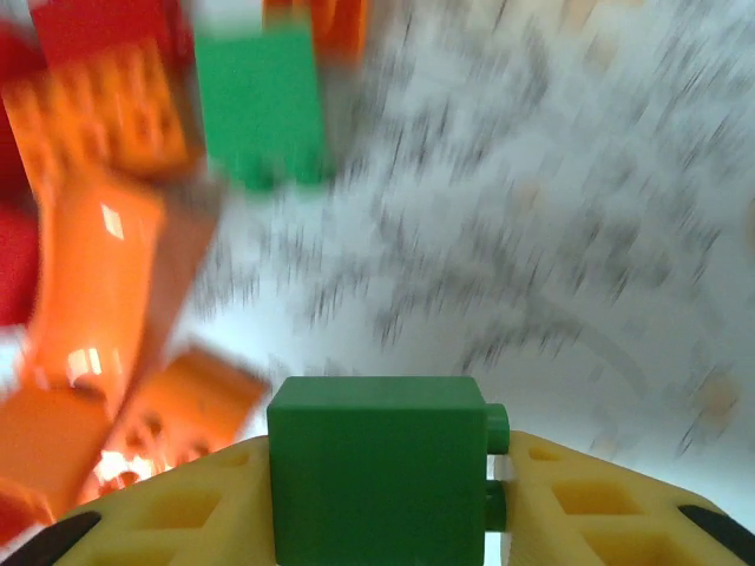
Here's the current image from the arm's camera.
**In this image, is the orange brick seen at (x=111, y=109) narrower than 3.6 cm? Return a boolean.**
false

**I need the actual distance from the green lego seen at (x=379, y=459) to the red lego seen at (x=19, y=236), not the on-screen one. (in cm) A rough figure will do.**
11

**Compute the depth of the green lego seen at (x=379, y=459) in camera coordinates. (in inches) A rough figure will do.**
3

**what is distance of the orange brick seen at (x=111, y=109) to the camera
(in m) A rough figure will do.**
0.13

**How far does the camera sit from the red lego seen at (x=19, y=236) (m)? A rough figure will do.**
0.12

